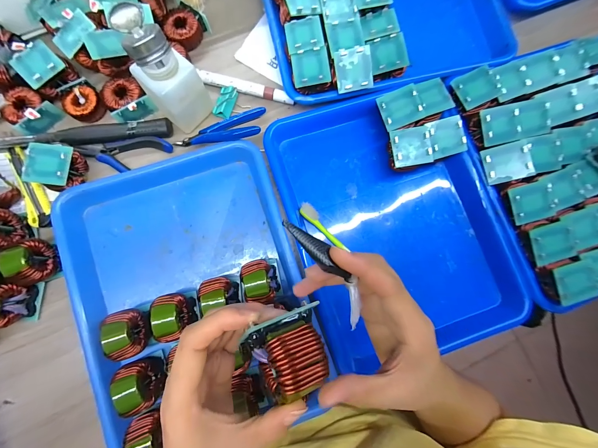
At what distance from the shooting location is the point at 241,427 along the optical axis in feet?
0.491

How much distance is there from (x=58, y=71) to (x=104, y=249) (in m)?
0.218

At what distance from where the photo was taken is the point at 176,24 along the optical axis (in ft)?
1.142

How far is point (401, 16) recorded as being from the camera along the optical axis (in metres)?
0.412

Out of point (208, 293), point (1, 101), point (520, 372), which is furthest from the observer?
point (520, 372)

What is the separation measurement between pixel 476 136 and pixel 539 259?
17.3cm

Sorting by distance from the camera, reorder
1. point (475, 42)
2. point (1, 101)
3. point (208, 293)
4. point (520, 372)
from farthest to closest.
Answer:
point (520, 372), point (475, 42), point (1, 101), point (208, 293)

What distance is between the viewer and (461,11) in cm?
39.7

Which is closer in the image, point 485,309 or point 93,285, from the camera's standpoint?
point 93,285

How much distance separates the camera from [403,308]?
15.2 centimetres

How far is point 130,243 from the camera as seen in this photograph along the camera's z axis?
1.052 feet

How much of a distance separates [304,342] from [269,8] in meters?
0.420

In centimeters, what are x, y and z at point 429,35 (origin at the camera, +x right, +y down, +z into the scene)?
(20.1, -29.0, 40.0)

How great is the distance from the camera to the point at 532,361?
43.23 inches

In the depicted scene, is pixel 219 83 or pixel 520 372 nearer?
pixel 219 83

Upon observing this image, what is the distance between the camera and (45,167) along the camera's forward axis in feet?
0.957

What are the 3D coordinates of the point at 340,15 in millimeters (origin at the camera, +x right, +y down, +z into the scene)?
(54, -269, 336)

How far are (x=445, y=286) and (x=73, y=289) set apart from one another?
1.446 ft

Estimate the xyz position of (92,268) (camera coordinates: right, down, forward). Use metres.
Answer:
(-0.246, 0.053, 0.310)

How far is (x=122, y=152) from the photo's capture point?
0.345m

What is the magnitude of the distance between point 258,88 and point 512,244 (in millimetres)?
383

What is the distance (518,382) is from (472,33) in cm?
153.0

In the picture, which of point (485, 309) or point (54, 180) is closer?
point (54, 180)
